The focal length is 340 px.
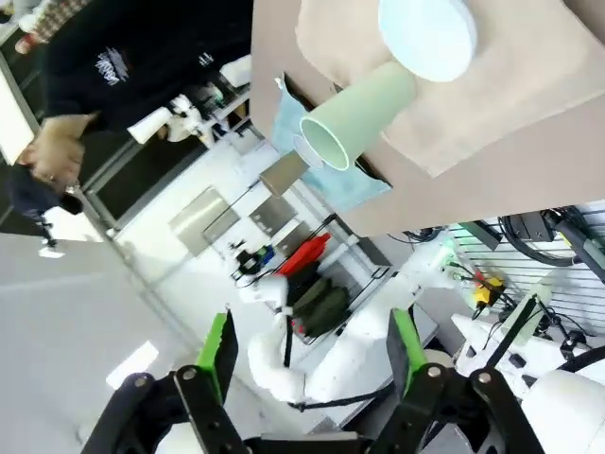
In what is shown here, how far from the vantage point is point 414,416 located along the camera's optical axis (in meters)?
0.08

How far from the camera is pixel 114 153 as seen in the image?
4093 mm

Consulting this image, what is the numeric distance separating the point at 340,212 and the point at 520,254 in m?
0.61

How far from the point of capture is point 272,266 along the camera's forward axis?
449.3cm

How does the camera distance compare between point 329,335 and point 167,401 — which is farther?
point 329,335

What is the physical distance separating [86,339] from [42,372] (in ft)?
2.39

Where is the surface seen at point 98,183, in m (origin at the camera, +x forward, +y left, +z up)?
(4.120, 2.876, 0.698)

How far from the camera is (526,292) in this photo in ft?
2.75

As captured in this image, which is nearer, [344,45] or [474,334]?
[344,45]

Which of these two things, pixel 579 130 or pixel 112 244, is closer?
pixel 579 130

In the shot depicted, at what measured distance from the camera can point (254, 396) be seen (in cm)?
440.9

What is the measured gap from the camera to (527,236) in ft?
2.16

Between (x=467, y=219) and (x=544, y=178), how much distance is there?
23.0cm

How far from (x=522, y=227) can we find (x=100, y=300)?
3352 mm

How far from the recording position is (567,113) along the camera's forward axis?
270 mm

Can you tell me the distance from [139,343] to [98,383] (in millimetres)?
1021

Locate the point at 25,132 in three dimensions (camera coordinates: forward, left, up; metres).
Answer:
(2.883, 3.257, 1.173)

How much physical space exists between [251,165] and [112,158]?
196.6cm

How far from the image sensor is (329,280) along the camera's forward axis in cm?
454.5

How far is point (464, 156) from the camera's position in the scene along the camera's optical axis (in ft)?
1.53

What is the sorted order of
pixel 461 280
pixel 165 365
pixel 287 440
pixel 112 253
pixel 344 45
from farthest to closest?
pixel 112 253
pixel 165 365
pixel 461 280
pixel 344 45
pixel 287 440

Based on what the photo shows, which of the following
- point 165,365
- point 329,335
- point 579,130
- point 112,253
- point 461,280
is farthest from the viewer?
point 329,335

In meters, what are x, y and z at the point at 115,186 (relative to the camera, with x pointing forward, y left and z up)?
(4.214, 2.636, 0.657)
